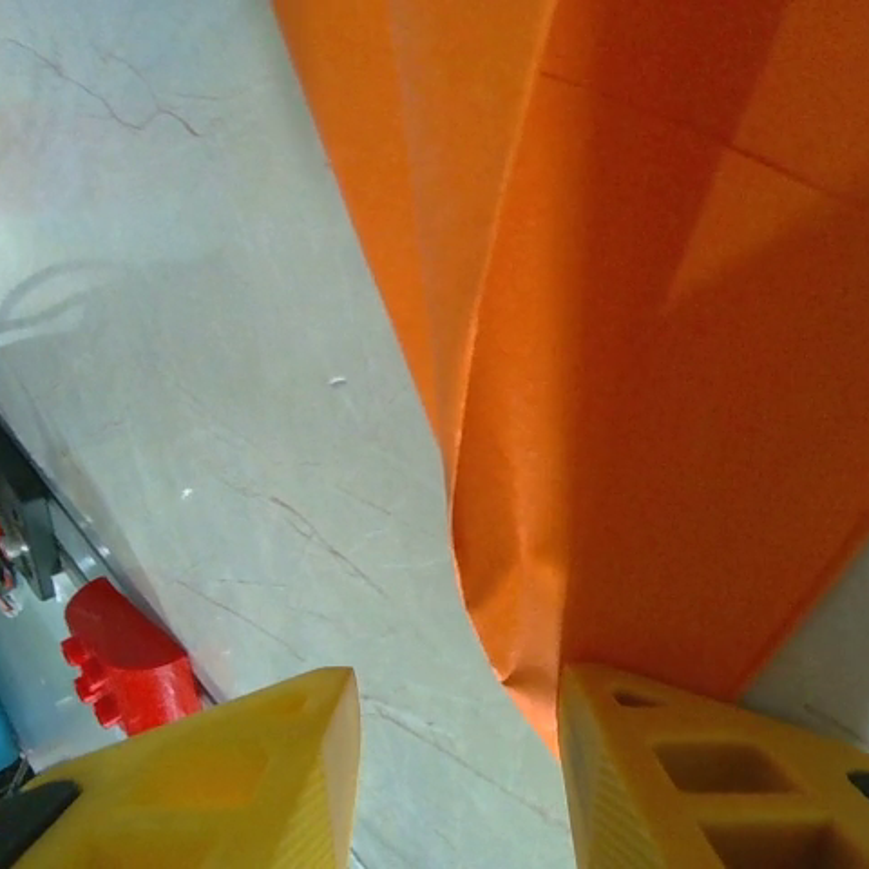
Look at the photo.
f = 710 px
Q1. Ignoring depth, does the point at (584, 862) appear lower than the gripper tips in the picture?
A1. Yes.

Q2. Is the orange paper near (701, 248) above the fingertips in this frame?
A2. Yes.

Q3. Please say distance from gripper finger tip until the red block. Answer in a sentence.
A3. From the end effector fingertips to the red block it is 15.6 centimeters.

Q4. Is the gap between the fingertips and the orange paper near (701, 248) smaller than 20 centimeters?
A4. yes

